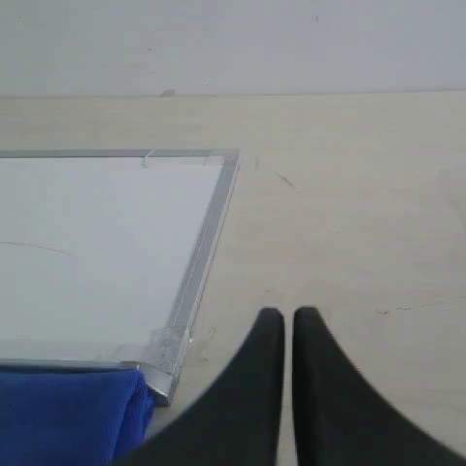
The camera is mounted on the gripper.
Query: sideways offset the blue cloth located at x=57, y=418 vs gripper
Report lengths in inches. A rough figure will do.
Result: 5 inches left
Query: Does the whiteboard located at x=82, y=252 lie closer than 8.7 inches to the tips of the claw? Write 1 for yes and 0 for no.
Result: 0
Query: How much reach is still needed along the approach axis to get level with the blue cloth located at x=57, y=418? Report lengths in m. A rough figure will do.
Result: 0.09 metres
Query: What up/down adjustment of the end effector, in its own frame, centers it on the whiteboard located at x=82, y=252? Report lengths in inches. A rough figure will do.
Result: 4 inches down
